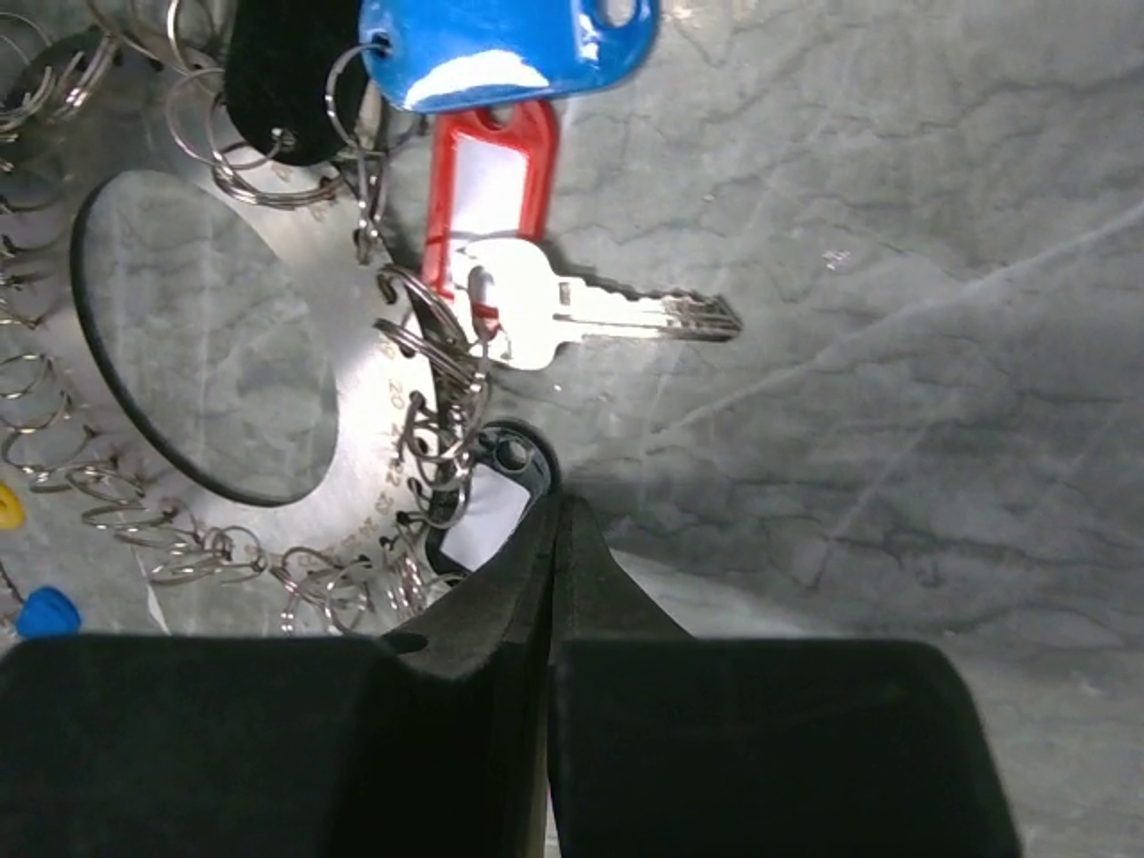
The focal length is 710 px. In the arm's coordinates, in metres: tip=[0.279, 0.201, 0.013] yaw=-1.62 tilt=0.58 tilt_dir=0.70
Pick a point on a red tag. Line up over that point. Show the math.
Red tag: at (494, 168)
Going straight down, the gripper lands at: (565, 506)
Gap right in the image ~ -0.010 m
Gap up in the image ~ 0.069 m
Image right, in the arm's axes = (cos(yaw), sin(yaw)) = (cos(-1.62), sin(-1.62)) = (-0.049, -0.999)
Image up, in the arm's axes = (-sin(yaw), cos(yaw)) = (0.999, -0.049)
Move = gap right * image right + gap up * image up = -0.010 * (-0.049, -0.999) + 0.069 * (0.999, -0.049) = (0.069, 0.007) m
Target = tip + move = (0.279, 0.201) + (0.069, 0.007) = (0.348, 0.208) m
Distance to move = sqrt(0.069**2 + 0.007**2) = 0.069 m
Lined up before moving (within 0.02 m)? 0.069 >= 0.02, so no
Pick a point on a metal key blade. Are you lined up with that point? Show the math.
Metal key blade: at (597, 311)
Going straight down, the gripper lands at: (565, 506)
Gap right in the image ~ 0.009 m
Gap up in the image ~ 0.045 m
Image right, in the arm's axes = (cos(yaw), sin(yaw)) = (cos(-1.62), sin(-1.62)) = (-0.049, -0.999)
Image up, in the arm's axes = (-sin(yaw), cos(yaw)) = (0.999, -0.049)
Move = gap right * image right + gap up * image up = 0.009 * (-0.049, -0.999) + 0.045 * (0.999, -0.049) = (0.045, -0.011) m
Target = tip + move = (0.279, 0.201) + (0.045, -0.011) = (0.324, 0.190) m
Distance to move = sqrt(0.045**2 + (-0.011)**2) = 0.046 m
Lined up (within 0.02 m)? 0.046 >= 0.02, so no
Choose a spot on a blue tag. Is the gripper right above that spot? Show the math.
Blue tag: at (451, 54)
Going straight down, the gripper lands at: (565, 506)
Gap right in the image ~ -0.013 m
Gap up in the image ~ 0.086 m
Image right, in the arm's axes = (cos(yaw), sin(yaw)) = (cos(-1.62), sin(-1.62)) = (-0.049, -0.999)
Image up, in the arm's axes = (-sin(yaw), cos(yaw)) = (0.999, -0.049)
Move = gap right * image right + gap up * image up = -0.013 * (-0.049, -0.999) + 0.086 * (0.999, -0.049) = (0.087, 0.009) m
Target = tip + move = (0.279, 0.201) + (0.087, 0.009) = (0.366, 0.210) m
Distance to move = sqrt(0.087**2 + 0.009**2) = 0.087 m
Lined up (within 0.02 m)? 0.087 >= 0.02, so no
